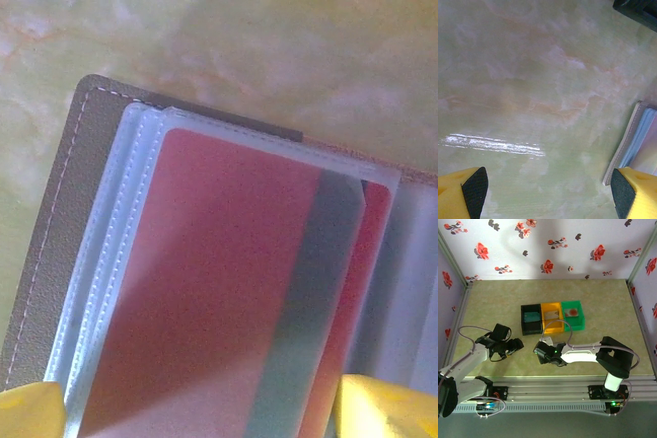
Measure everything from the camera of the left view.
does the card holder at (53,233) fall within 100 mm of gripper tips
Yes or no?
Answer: Yes.
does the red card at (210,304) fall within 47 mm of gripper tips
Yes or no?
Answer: Yes.
